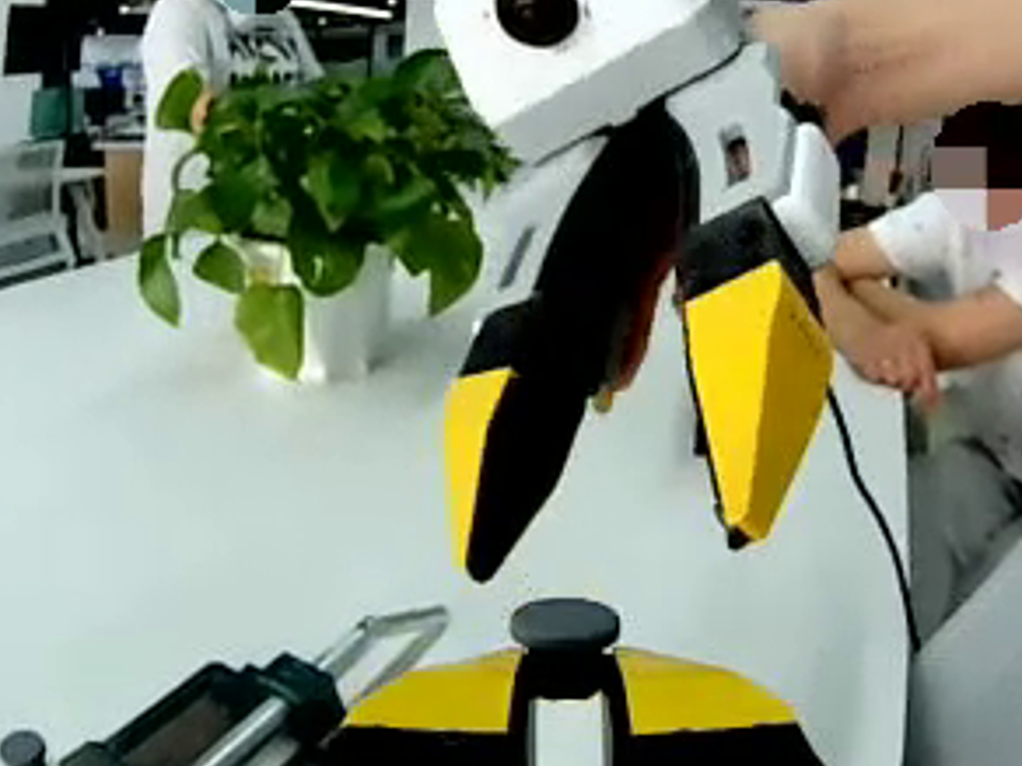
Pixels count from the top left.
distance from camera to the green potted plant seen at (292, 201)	58.6 cm
